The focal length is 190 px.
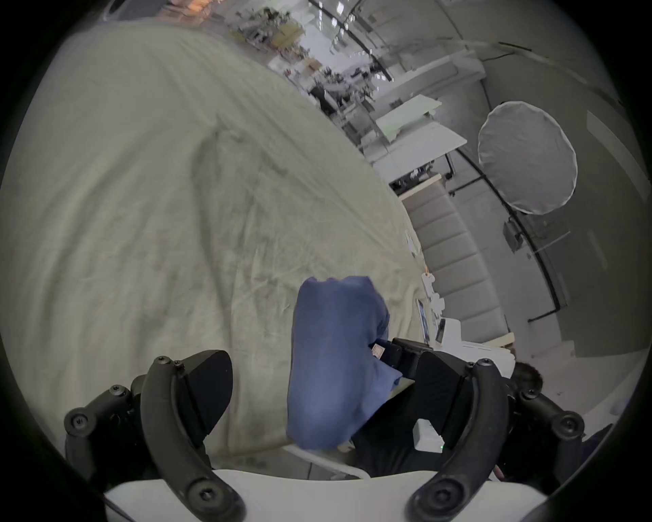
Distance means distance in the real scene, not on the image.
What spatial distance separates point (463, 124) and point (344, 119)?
4.930 m

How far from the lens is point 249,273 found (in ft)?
0.554

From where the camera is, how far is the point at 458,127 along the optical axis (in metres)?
4.830

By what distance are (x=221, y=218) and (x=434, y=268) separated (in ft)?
3.700

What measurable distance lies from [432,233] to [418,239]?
10.3 centimetres

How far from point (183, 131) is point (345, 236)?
0.308 meters

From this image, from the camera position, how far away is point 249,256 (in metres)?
0.176

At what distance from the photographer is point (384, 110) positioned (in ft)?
14.126

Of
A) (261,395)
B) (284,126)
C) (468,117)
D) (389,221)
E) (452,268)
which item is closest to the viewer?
(261,395)

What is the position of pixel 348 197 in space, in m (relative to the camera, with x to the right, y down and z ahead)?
(0.055, -0.160, 0.462)

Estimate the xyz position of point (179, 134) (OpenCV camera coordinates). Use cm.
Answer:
(-16.6, -14.4, 14.4)

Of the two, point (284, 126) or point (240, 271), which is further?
point (284, 126)

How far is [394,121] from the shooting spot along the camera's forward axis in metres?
3.176

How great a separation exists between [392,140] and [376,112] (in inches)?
82.27

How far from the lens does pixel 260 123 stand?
0.946ft

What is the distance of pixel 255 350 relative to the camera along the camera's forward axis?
14.2 centimetres

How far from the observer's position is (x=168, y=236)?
0.118 meters

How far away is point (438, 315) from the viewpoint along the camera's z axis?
0.817 metres

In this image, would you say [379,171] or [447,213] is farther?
[379,171]

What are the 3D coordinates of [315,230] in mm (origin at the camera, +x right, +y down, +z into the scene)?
(-16, -47, 284)

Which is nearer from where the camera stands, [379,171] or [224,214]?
[224,214]

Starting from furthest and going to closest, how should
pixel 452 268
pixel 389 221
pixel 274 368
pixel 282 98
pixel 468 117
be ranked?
1. pixel 468 117
2. pixel 452 268
3. pixel 389 221
4. pixel 282 98
5. pixel 274 368

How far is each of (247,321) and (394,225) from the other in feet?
2.463
